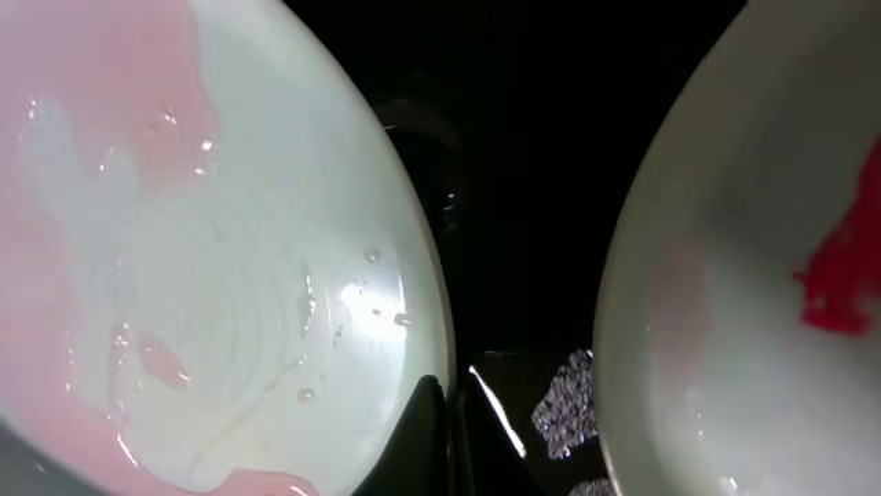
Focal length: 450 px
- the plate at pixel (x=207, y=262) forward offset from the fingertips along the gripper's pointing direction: 28 mm.
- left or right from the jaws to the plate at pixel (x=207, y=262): Left.
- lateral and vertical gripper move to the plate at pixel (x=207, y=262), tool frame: 58 mm left and 21 mm up.
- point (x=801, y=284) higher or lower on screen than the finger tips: Higher.
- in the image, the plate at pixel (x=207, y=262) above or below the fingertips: Above.
